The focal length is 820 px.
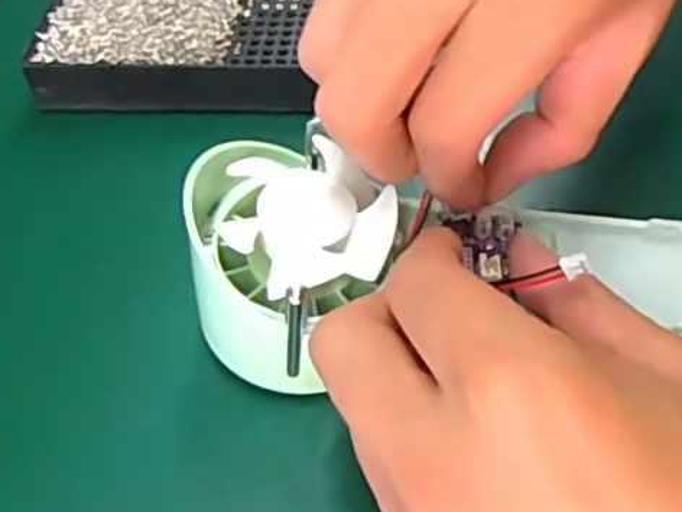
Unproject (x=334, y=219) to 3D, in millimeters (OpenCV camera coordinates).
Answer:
(-2, -10, 222)

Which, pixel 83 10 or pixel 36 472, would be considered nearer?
pixel 83 10

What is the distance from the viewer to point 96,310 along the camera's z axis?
1.884 feet

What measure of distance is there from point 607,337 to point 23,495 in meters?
0.46

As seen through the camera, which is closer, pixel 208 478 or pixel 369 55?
pixel 369 55

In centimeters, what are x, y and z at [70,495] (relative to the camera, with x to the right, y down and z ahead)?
(-17.6, 15.5, 54.6)

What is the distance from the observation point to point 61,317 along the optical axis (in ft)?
1.87

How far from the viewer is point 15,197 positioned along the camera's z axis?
0.57 meters

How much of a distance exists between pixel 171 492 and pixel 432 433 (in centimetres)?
43.1

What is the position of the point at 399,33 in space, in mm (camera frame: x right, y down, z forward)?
(13, -51, 185)

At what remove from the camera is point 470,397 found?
151mm

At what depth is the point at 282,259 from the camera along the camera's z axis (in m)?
0.22

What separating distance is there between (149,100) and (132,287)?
11.10 inches

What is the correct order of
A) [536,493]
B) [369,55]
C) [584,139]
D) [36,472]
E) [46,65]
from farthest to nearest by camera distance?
[36,472]
[46,65]
[584,139]
[369,55]
[536,493]

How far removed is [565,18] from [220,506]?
0.45 metres

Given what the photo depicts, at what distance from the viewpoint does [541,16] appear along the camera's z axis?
6.73 inches

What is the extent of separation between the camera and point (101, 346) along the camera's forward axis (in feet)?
1.88

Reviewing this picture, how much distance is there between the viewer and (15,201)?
1.863 ft

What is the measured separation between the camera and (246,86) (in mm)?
309

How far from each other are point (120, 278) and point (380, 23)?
0.43m

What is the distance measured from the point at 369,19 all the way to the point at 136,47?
0.506 feet

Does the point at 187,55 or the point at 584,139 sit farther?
the point at 187,55

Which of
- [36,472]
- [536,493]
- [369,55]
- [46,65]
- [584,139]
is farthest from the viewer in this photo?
[36,472]
